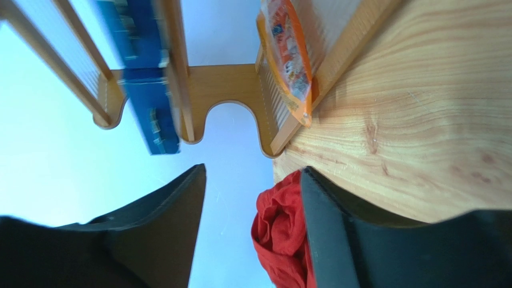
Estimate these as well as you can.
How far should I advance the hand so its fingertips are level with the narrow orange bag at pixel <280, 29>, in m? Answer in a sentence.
The remaining forward travel before the fingers are even with the narrow orange bag at pixel <280, 29> is 0.199 m.
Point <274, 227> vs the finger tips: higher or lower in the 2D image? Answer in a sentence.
Point <274, 227> is lower in the 2D image.
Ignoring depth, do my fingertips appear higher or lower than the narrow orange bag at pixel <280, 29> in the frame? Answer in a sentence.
In the frame, the fingertips appear lower than the narrow orange bag at pixel <280, 29>.
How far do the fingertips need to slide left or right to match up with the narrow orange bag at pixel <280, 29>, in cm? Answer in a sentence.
The horizontal offset in the image from the tool tip to the narrow orange bag at pixel <280, 29> is 3.1 cm to the right.
